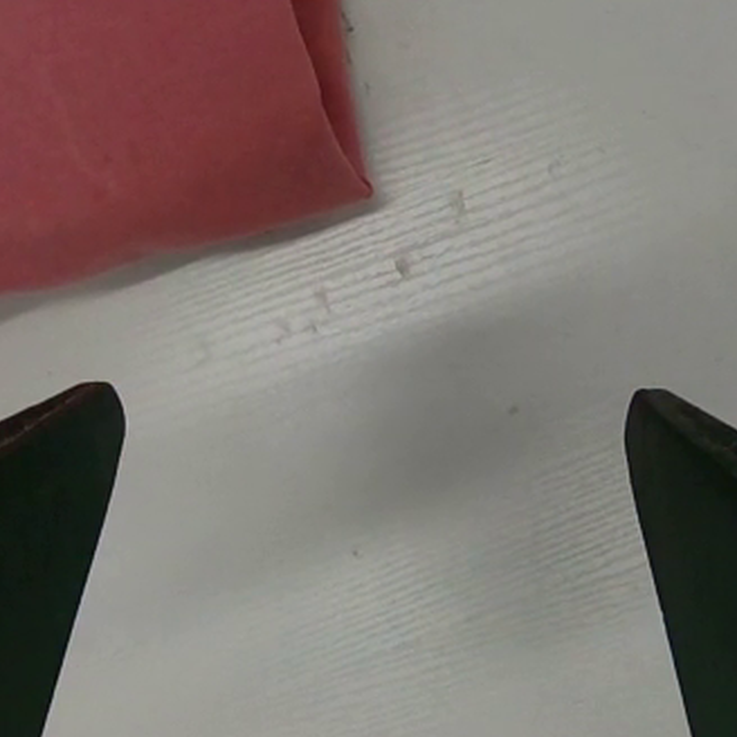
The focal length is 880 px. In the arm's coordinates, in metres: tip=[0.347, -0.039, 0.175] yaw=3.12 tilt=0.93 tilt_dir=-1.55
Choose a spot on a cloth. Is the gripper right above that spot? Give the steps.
Cloth: pixel (21, 30)
Spot straight below the gripper: (413, 373)
Error right in the picture ≈ -0.112 m
Error up in the picture ≈ 0.100 m
Picture right, in the arm's axes = (cos(yaw), sin(yaw)) = (cos(3.12), sin(3.12)) = (-1.000, 0.022)
Picture up, in the arm's axes = (-sin(yaw), cos(yaw)) = (-0.022, -1.000)
Move = error right * picture right + error up * picture up = -0.112 * (-1.000, 0.022) + 0.100 * (-0.022, -1.000) = (0.110, -0.102) m
Goal = tip + move = (0.347, -0.039) + (0.110, -0.102) = (0.457, -0.141) m
Distance to move = sqrt(0.110^2 + (-0.102)^2) = 0.150 m
Lined up (within 0.02 m)? 0.150 >= 0.02, so no
